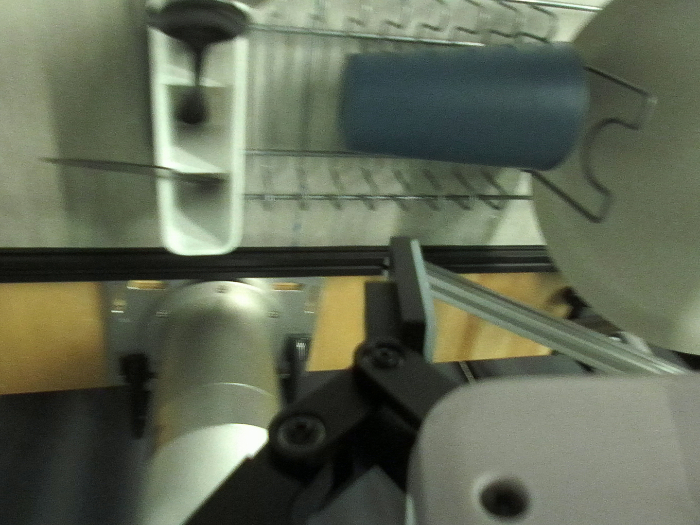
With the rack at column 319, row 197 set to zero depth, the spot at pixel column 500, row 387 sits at -349 mm.
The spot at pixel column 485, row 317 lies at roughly 453 mm from the camera.
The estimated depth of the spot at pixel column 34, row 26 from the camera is 338 mm.
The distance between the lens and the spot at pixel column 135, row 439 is 547 mm.
